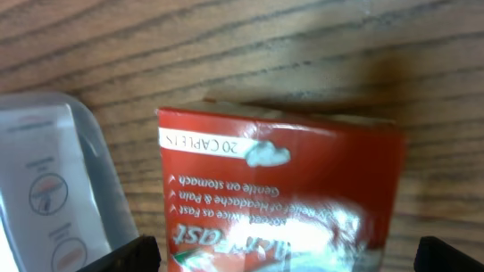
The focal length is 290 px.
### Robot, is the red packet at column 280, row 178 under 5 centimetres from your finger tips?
Yes.

